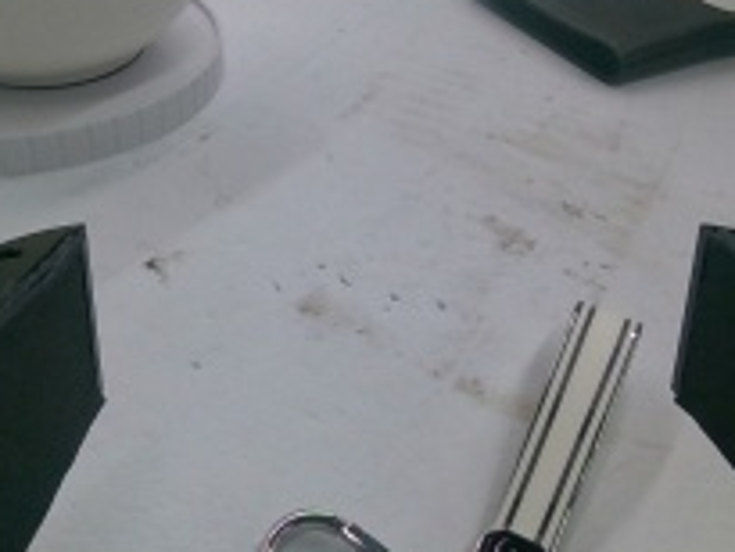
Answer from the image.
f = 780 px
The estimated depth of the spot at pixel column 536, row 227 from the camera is 27.0 cm.
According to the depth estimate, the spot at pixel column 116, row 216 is 25.1 cm from the camera.
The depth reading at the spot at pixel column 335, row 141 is 30.0 cm.
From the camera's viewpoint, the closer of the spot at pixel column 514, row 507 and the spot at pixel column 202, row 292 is the spot at pixel column 514, row 507.
